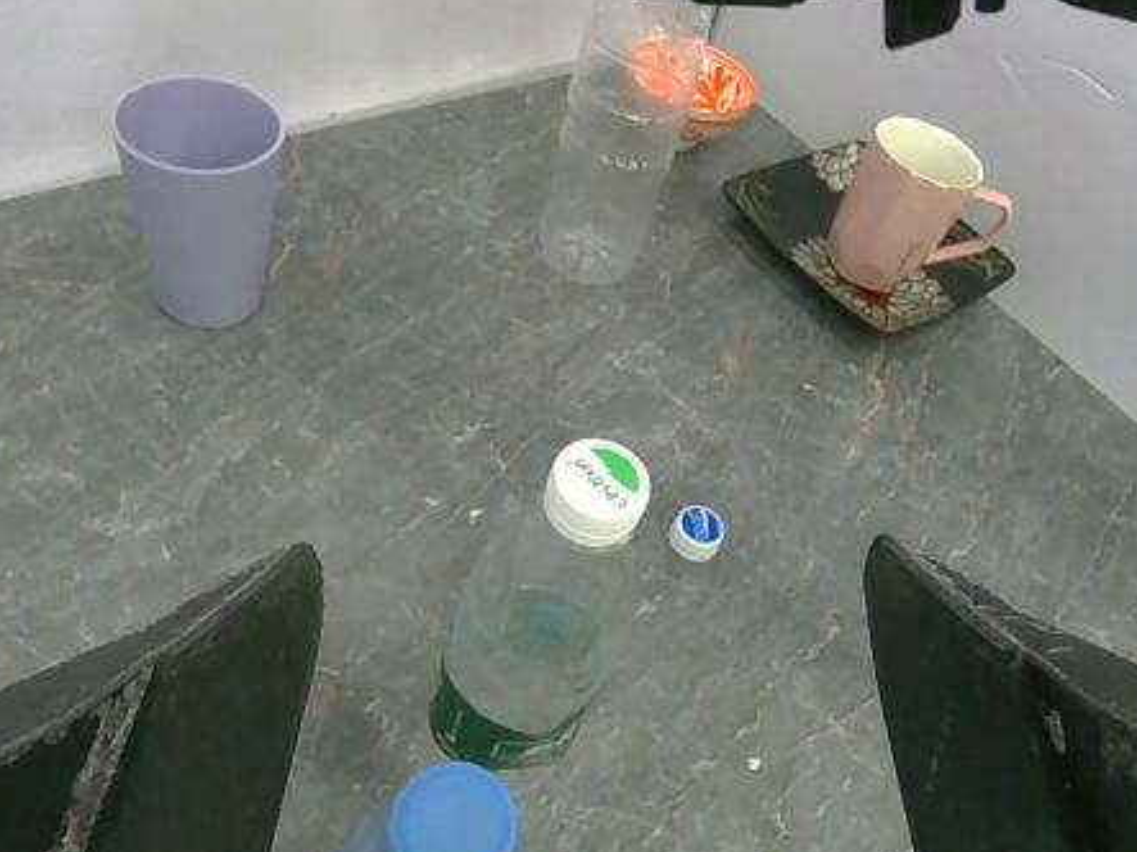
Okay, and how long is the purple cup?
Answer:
around 142 millimetres
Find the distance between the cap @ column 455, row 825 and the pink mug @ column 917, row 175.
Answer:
around 581 millimetres
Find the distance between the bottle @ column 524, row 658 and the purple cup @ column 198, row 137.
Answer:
around 390 millimetres
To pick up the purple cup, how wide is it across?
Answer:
around 72 millimetres
